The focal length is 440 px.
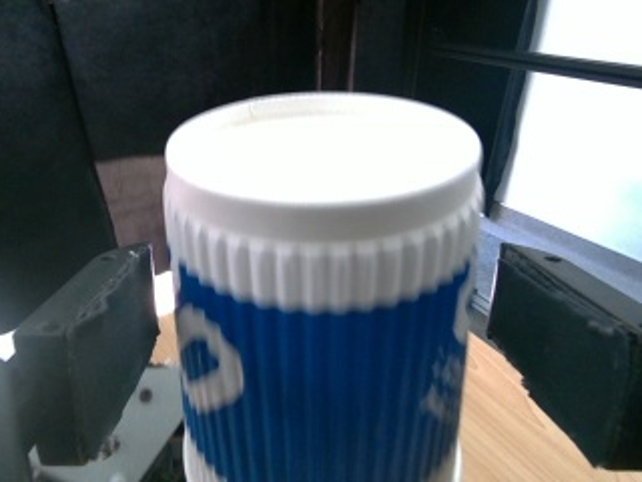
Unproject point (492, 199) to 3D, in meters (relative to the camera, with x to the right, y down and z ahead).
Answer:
(0.725, -0.176, 1.925)

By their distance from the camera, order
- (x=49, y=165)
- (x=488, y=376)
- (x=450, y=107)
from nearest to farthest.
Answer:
(x=488, y=376) < (x=49, y=165) < (x=450, y=107)

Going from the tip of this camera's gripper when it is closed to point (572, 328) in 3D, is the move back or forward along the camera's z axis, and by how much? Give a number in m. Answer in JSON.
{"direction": "back", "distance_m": 0.037}

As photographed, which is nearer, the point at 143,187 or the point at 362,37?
the point at 143,187

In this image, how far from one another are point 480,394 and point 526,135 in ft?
4.93

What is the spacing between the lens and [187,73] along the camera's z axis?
3.748ft

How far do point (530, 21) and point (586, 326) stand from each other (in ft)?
5.41

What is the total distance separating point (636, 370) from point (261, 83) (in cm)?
132.1

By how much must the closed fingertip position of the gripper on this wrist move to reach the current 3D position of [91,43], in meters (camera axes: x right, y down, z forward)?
(-0.556, -0.488, 0.891)

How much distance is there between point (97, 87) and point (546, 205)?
1.63 meters

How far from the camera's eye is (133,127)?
1.15 m

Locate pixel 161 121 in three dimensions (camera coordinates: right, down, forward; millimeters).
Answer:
(-445, -333, 1176)

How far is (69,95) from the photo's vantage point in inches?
40.36

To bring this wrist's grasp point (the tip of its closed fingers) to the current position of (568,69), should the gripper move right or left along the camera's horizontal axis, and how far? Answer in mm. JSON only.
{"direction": "right", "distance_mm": 570}

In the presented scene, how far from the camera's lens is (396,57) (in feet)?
4.91

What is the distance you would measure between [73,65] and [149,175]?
0.34 metres

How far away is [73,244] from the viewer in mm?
1181

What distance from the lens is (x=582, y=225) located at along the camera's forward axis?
1684 mm

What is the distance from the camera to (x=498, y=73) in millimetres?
1343

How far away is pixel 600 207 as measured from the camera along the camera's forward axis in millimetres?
1613

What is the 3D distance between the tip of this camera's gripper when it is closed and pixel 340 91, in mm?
1441

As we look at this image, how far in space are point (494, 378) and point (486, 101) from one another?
1.12 meters

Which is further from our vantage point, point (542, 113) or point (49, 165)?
point (542, 113)

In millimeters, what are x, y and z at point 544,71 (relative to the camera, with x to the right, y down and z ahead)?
(539, -412, 1102)

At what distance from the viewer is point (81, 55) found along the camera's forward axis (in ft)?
3.30

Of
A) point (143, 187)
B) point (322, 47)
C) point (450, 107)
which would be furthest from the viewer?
point (450, 107)

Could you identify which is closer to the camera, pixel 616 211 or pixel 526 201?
pixel 616 211
